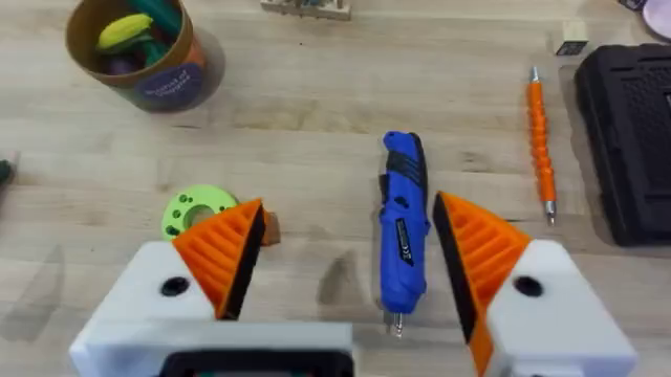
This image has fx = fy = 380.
Question: How far is the blue screwdriver at (x=402, y=226) from where the picture was taken? Write numbers in words.
Answer: four hundred five millimetres

Question: Depth ordering question: point (x=202, y=115) in front of point (x=143, y=25) relative to the camera?
Answer: no

Question: how far is point (x=582, y=107) from the blue screwdriver at (x=402, y=226) in real life
Write numbers in words.
Answer: two hundred eighty-nine millimetres

